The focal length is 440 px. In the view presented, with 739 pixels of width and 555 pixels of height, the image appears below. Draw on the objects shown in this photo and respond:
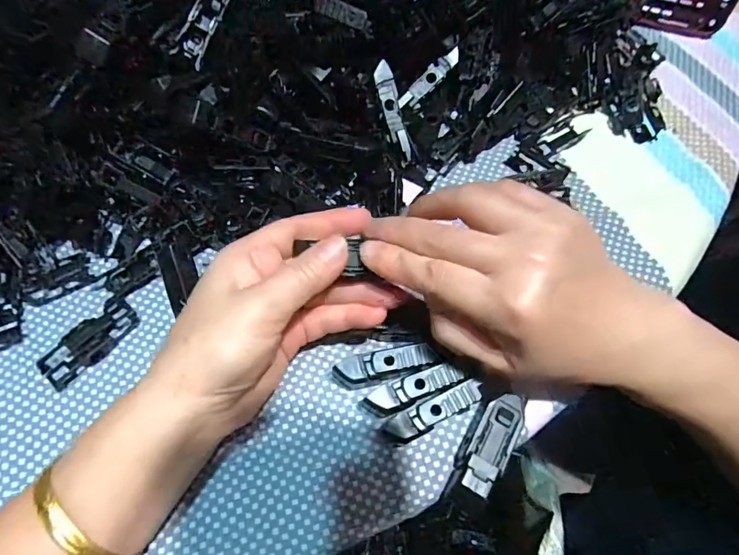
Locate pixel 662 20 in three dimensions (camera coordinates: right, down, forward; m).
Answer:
(0.255, -0.223, 0.386)

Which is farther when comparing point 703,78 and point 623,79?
point 703,78

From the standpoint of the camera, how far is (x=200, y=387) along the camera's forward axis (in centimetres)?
18.0

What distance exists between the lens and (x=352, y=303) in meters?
0.231

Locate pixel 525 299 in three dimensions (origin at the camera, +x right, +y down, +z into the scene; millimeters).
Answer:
(62, 9, 176)

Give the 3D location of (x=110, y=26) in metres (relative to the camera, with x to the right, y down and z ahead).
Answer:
(-0.156, -0.151, 0.268)

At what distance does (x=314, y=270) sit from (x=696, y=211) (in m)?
0.272

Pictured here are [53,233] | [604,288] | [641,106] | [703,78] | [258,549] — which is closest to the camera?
[604,288]

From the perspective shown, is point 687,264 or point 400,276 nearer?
point 400,276

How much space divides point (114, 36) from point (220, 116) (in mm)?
76

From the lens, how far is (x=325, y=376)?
252mm

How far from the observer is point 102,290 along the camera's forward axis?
0.907 ft

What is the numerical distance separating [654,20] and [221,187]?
15.51 inches

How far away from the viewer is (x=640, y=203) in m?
0.322

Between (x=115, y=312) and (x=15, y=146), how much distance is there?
0.117 metres

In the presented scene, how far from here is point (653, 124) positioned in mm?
325

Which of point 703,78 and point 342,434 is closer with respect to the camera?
point 342,434

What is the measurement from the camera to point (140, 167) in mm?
276

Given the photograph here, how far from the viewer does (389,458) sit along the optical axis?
0.233 meters

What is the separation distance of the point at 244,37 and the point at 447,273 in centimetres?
21.1

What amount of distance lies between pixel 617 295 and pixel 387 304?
105 millimetres

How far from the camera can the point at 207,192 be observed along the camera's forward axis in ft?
0.905

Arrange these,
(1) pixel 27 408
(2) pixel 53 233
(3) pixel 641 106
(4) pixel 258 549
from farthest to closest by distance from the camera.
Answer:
(3) pixel 641 106
(2) pixel 53 233
(1) pixel 27 408
(4) pixel 258 549
